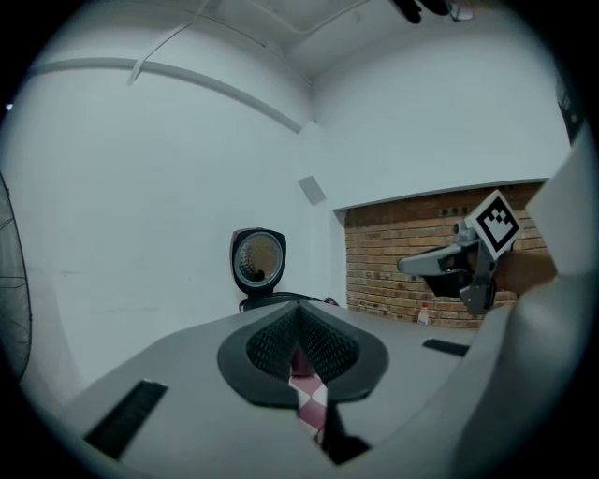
In the comparison between point (248,161) and point (244,268), the closer to the camera is point (244,268).
Point (360,282) lies at roughly 1003mm from the camera.
Point (295,214) sits 975mm from the camera.
The range from the camera to point (392,215) is 863mm.
Point (295,214) lies at a distance from point (360,282) of about 712mm.
The direct distance between point (286,265) and point (244,268) works out to 402mm.
From where the picture was taken, point (286,265) is about 892mm away.
